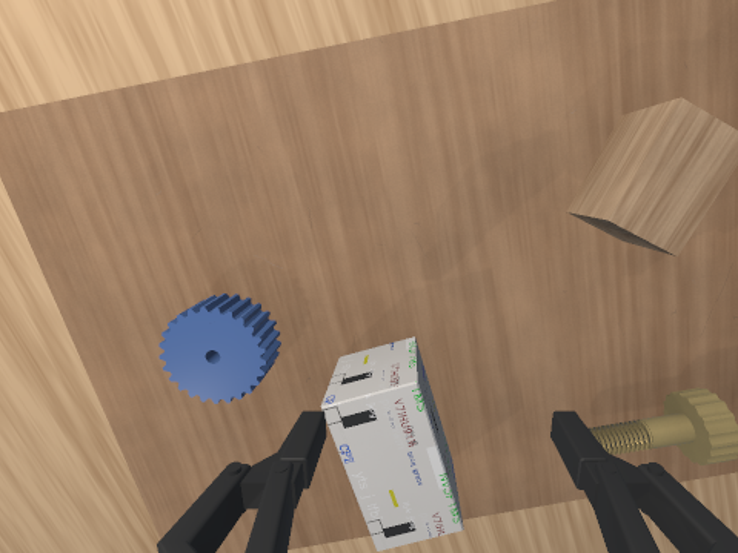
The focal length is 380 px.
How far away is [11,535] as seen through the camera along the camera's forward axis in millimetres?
275

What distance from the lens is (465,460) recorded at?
9.13 inches

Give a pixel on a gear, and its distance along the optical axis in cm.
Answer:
(226, 335), 20.0 cm

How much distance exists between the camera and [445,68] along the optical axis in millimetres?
181

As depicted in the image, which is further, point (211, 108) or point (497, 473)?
point (497, 473)

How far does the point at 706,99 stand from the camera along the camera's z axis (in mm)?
170

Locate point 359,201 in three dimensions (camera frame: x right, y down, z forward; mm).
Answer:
(-4, -38, 200)

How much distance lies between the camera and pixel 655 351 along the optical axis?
0.666 feet

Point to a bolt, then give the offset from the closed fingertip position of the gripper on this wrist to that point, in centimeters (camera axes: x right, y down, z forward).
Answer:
(688, 426), offset (14.3, 2.1, 3.2)

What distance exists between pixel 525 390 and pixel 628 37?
0.191 meters

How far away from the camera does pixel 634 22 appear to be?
6.55 inches

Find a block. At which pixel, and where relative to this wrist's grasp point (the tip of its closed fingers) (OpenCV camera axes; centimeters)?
(660, 175), offset (8.9, -10.1, -1.2)

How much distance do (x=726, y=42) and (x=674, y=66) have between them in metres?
0.026

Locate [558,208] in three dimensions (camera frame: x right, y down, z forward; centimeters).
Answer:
(10.0, -3.6, 19.0)

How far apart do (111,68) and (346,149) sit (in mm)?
115

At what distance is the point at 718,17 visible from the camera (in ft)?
0.530

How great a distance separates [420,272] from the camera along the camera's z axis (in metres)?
0.206

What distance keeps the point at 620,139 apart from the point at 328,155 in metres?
0.141

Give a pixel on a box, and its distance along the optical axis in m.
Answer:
(392, 444), 0.175 m

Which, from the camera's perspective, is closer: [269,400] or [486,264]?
[486,264]
